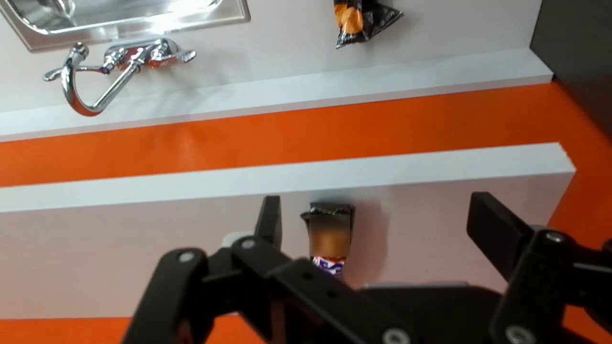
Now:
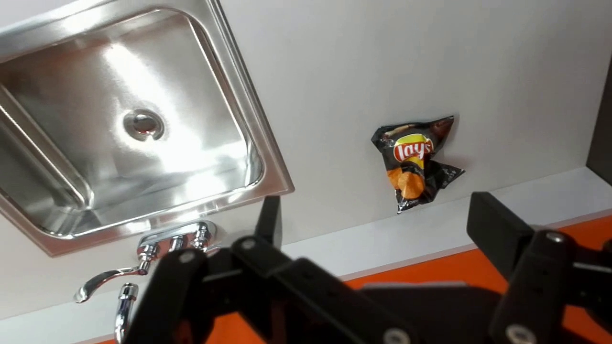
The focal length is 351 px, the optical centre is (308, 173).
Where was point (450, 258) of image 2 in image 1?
[379, 103]
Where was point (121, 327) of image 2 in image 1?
[68, 71]
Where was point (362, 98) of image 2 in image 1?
out of view
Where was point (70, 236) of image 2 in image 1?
[45, 31]
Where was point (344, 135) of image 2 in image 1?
out of view
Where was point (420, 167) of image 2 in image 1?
[361, 1]
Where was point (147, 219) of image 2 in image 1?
[116, 26]
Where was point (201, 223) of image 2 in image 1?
[163, 40]
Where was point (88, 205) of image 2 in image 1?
[68, 13]
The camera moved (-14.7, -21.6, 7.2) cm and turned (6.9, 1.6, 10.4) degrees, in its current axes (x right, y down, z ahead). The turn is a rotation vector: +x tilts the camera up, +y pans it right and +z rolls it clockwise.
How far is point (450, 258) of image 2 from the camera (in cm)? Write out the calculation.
Same point in image 1: (379, 103)
Lens distortion: small
With the camera's turn undone = (379, 103) rotated by (-6.9, -1.6, -10.4) degrees = (358, 136)
Shift in y = 136 - 258 = -122 px
Pixels from centre = 136 - 173 = -37 px
Depth = (focal length · move down - pixels from centre · move ahead) / shift = (351 · (-21.6) - (-37) · 7.2) / (-122) = (-7581.6 - (-266.4)) / (-122) = -7315.2 / (-122) = 60.0 cm
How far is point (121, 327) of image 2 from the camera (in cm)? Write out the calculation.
Same point in image 1: (68, 71)
Lens distortion: small
With the camera's turn undone = (68, 71) rotated by (-6.9, -1.6, -10.4) degrees = (48, 159)
Shift in y = 159 - 327 = -168 px
Pixels from centre = 159 - 173 = -14 px
Depth = (focal length · move down - pixels from centre · move ahead) / shift = (351 · (-21.6) - (-14) · 7.2) / (-168) = (-7581.6 - (-100.8)) / (-168) = -7480.8 / (-168) = 44.5 cm
